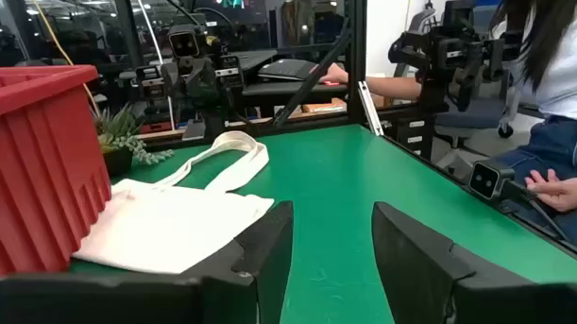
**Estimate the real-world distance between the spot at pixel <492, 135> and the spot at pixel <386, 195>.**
2.853 m

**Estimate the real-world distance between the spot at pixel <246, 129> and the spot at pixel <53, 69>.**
0.407 m

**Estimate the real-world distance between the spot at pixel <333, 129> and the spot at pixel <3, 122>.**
0.624 m

